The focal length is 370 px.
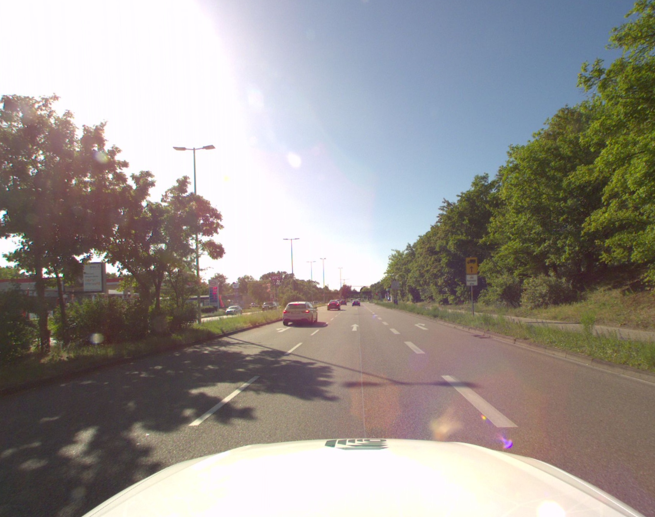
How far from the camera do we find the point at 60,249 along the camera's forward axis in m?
11.5

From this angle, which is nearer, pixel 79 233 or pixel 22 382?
pixel 22 382

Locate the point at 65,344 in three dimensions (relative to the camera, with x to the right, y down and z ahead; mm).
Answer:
(-7700, 2550, 11453)

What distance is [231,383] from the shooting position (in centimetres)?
700

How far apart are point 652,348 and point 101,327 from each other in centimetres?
1488

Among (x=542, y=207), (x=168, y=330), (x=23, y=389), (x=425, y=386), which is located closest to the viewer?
(x=425, y=386)

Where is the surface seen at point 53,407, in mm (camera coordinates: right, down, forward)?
(-4224, 2294, 5897)

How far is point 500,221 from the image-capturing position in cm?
2520

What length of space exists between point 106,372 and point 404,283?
63377 millimetres

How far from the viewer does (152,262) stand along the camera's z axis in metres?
14.0

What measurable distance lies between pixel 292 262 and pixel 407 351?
4347 cm

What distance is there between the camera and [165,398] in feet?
20.0

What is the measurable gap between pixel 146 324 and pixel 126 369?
5.40 m

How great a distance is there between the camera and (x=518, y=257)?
27.7 m

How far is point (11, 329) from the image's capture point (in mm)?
8458

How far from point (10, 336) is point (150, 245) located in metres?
7.09

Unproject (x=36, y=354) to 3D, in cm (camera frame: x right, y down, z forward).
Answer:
(-716, 237, 960)

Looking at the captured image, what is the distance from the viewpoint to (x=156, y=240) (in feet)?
50.4

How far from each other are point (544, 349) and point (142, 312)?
43.6ft

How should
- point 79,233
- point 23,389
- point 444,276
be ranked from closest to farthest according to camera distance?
point 23,389 < point 79,233 < point 444,276

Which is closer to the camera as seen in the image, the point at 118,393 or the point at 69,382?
the point at 118,393

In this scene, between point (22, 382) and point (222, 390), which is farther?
point (22, 382)

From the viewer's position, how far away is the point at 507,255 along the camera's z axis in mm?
28147
